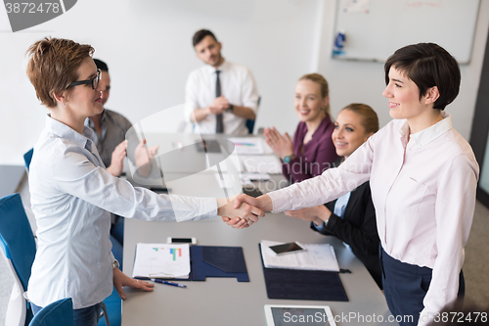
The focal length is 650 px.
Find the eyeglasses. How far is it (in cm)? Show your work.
Pixel: (88, 81)
Endpoints: (66, 87), (100, 76)
Span in pixels = sqrt((100 - 66)^2 + (87 - 76)^2) = 36 px
Actual span ≈ 11.4 cm
Depth = focal length * actual span / span in pixels = 650 * 11.4 / 36 = 205.8 cm
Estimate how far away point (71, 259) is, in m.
2.09
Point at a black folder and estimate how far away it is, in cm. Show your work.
Pixel: (303, 284)
Endpoints: (265, 278), (345, 292)
Span in pixels = sqrt((345 - 265)^2 + (292 - 278)^2) = 81 px
Actual span ≈ 29.7 cm
Depth = focal length * actual span / span in pixels = 650 * 29.7 / 81 = 238.3 cm
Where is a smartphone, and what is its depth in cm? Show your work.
Pixel: (287, 248)
Endpoints: (270, 249), (302, 247)
Span in pixels = sqrt((302 - 270)^2 + (249 - 247)^2) = 32 px
Actual span ≈ 13.0 cm
Depth = focal length * actual span / span in pixels = 650 * 13.0 / 32 = 264.1 cm
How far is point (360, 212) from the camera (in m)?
2.61
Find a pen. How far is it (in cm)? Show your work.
Pixel: (168, 283)
Endpoints: (152, 279), (186, 287)
Span in pixels = sqrt((186 - 152)^2 + (287 - 279)^2) = 35 px
Actual span ≈ 12.6 cm
Depth = focal length * actual span / span in pixels = 650 * 12.6 / 35 = 234.0 cm
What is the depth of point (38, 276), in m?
2.12
